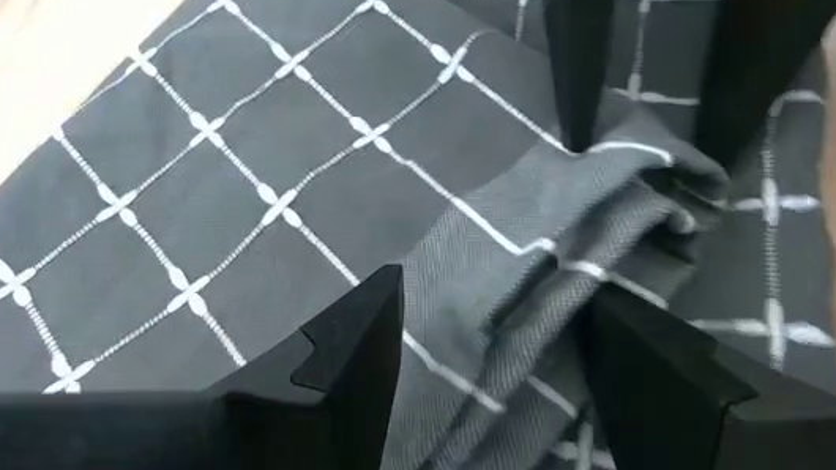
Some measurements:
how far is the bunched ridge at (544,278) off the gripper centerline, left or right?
Right 1.2 centimetres.
